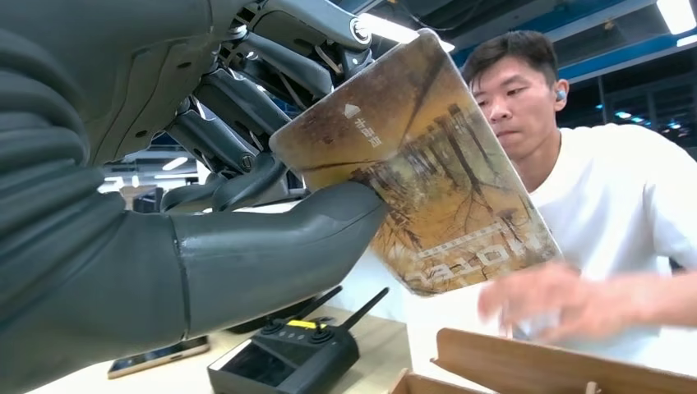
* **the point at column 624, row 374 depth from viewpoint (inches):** 6.7
